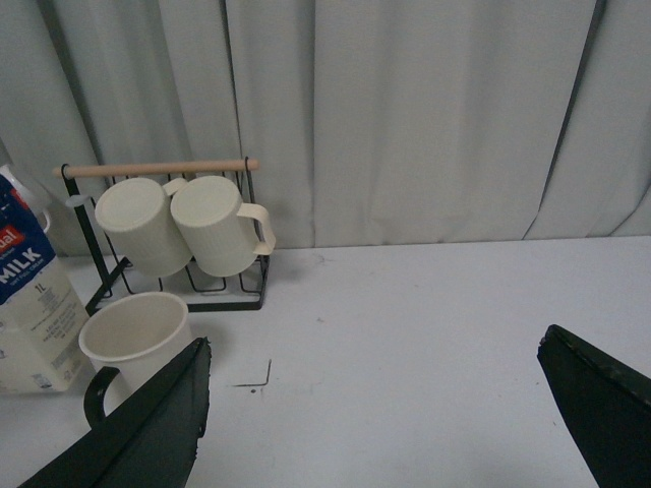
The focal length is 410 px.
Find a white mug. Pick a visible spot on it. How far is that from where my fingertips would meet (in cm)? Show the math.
Where the fingertips would meet: pixel (357, 339), depth ≈ 10.0 cm
White mug: pixel (138, 332), depth ≈ 41.4 cm
Forward = object depth − fingertip depth = 41.4 − 10.0 = 31.4 cm
Right of the fingertips ≈ -20.0 cm
Down from the fingertips ≈ 6.4 cm
Total distance = √(forward² + right² + down²) = √(31.4² + (-20.0)² + 6.4²) = 37.8 cm
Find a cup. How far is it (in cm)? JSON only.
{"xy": [214, 219], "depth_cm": 42.1}
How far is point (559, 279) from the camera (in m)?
0.568
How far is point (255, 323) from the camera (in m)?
0.498
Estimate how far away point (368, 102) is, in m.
0.489
